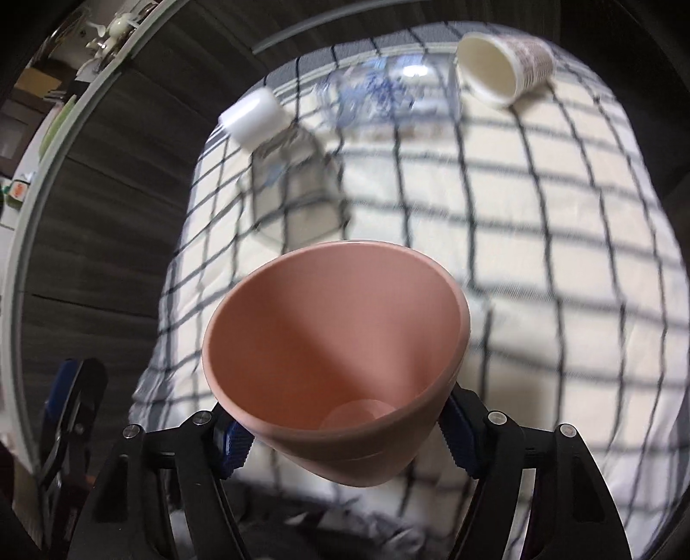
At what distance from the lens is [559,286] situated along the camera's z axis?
140 mm

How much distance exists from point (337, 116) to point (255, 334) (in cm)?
20.0

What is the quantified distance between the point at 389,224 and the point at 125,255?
83.4cm

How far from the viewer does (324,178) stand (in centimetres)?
17.9

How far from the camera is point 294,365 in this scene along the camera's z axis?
0.384 ft

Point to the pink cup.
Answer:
(336,361)

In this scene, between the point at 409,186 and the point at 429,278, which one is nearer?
the point at 429,278

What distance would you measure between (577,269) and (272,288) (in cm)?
19.5

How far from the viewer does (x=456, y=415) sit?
0.080 m

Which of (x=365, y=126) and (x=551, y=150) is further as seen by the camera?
(x=365, y=126)

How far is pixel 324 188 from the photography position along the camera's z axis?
0.177 metres

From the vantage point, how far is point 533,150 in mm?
158

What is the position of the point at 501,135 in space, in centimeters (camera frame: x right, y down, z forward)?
(13.2, -14.0, 17.1)

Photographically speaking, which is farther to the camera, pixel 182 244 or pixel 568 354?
pixel 182 244

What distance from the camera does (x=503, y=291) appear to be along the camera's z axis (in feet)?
0.515

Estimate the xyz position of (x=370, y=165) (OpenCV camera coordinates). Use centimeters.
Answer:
(1.9, -11.7, 21.5)

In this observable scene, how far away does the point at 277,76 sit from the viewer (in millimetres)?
318

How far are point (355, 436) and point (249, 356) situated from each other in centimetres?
5.9
